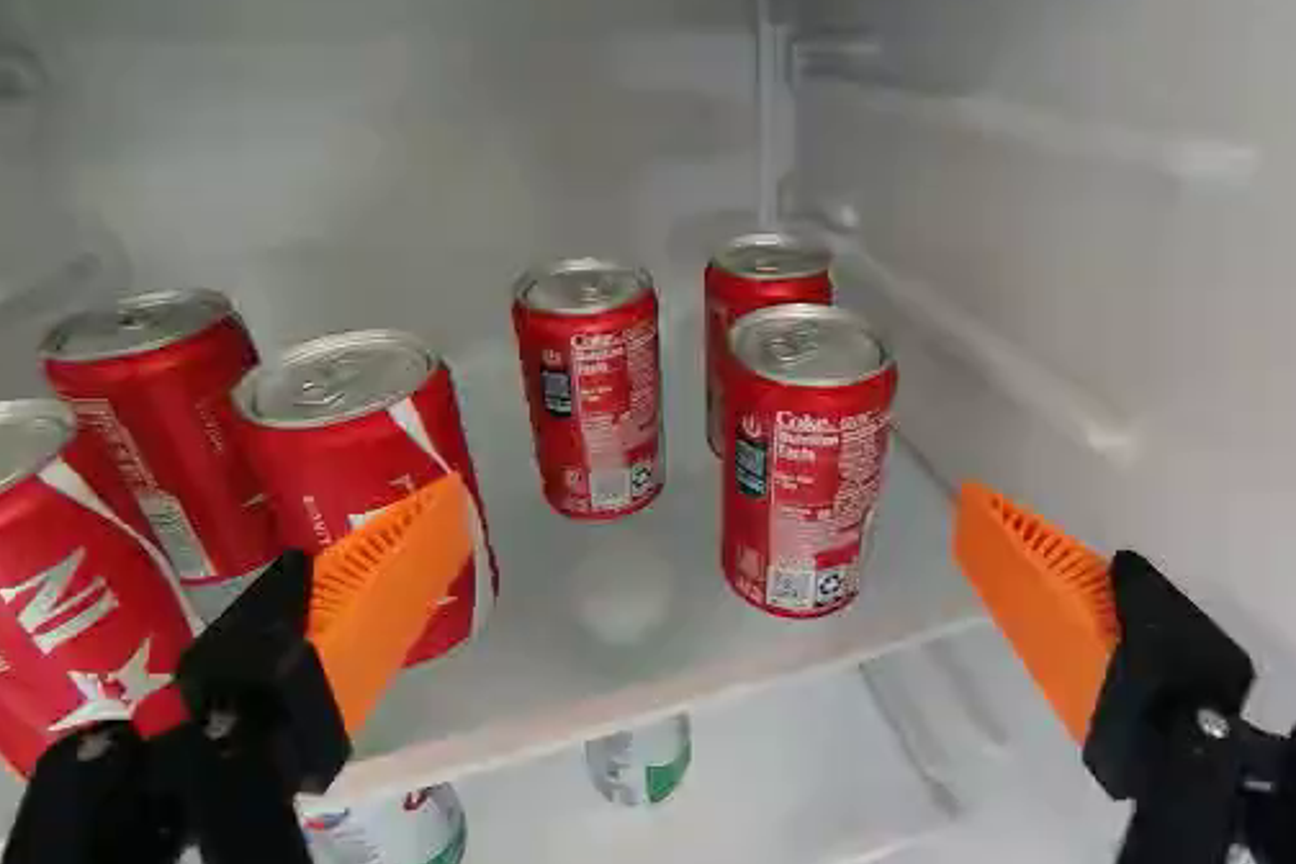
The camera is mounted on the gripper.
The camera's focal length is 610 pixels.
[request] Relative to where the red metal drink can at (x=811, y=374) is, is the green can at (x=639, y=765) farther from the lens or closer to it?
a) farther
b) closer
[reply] a
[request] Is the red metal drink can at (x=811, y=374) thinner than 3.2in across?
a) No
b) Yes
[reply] b
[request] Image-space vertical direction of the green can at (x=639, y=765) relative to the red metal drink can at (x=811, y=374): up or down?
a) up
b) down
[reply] b
